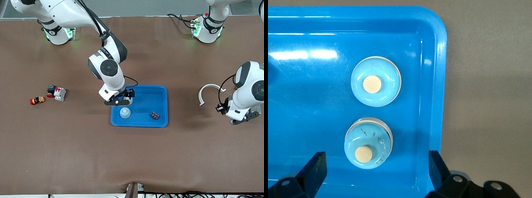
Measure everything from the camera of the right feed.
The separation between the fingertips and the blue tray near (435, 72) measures 0.107 m.
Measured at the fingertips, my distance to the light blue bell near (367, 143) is 0.041 m.
